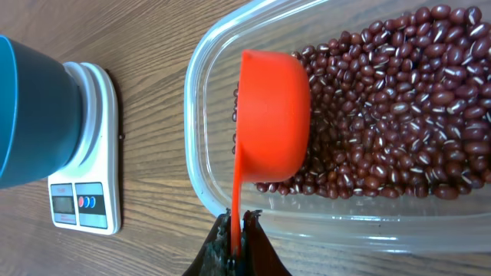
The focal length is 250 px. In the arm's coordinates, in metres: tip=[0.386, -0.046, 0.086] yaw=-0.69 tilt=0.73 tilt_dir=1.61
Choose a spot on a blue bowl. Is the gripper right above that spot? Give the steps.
Blue bowl: at (40, 94)
Where the gripper would land: (301, 202)
Gap right in the image ≈ -0.237 m
Gap up in the image ≈ 0.087 m
Image right, in the arm's axes = (cos(yaw), sin(yaw)) = (cos(-0.69), sin(-0.69)) = (0.771, -0.637)
Image up, in the arm's axes = (-sin(yaw), cos(yaw)) = (0.637, 0.771)
Move = gap right * image right + gap up * image up = -0.237 * (0.771, -0.637) + 0.087 * (0.637, 0.771) = (-0.127, 0.218) m
Target = tip + move = (0.386, -0.046) + (-0.127, 0.218) = (0.259, 0.172) m
Length of the move = sqrt((-0.127)^2 + 0.218^2) = 0.252 m
Lined up (within 0.02 m)? 0.252 >= 0.02, so no
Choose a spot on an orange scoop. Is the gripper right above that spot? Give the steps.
Orange scoop: at (273, 104)
Where the gripper would land: (301, 202)
Gap right in the image ≈ 0.012 m (measured parallel to the ground, though from here the point appears left of the landing spot)
Gap up in the image ≈ 0.048 m
Image right, in the arm's axes = (cos(yaw), sin(yaw)) = (cos(-0.69), sin(-0.69)) = (0.771, -0.637)
Image up, in the arm's axes = (-sin(yaw), cos(yaw)) = (0.637, 0.771)
Move = gap right * image right + gap up * image up = 0.012 * (0.771, -0.637) + 0.048 * (0.637, 0.771) = (0.040, 0.029) m
Target = tip + move = (0.386, -0.046) + (0.040, 0.029) = (0.426, -0.017) m
Length of the move = sqrt(0.040^2 + 0.029^2) = 0.049 m
Lined up (within 0.02 m)? 0.049 >= 0.02, so no
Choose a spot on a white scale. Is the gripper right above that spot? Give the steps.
White scale: at (82, 184)
Where the gripper would land: (301, 202)
Gap right in the image ≈ -0.284 m
Gap up in the image ≈ -0.006 m (measured parallel to the ground, though from here the point appears above the landing spot)
Image right, in the arm's axes = (cos(yaw), sin(yaw)) = (cos(-0.69), sin(-0.69)) = (0.771, -0.637)
Image up, in the arm's axes = (-sin(yaw), cos(yaw)) = (0.637, 0.771)
Move = gap right * image right + gap up * image up = -0.284 * (0.771, -0.637) + (-0.006) * (0.637, 0.771) = (-0.223, 0.176) m
Target = tip + move = (0.386, -0.046) + (-0.223, 0.176) = (0.163, 0.130) m
Length of the move = sqrt((-0.223)^2 + 0.176^2) = 0.284 m
Lined up (within 0.02 m)? 0.284 >= 0.02, so no
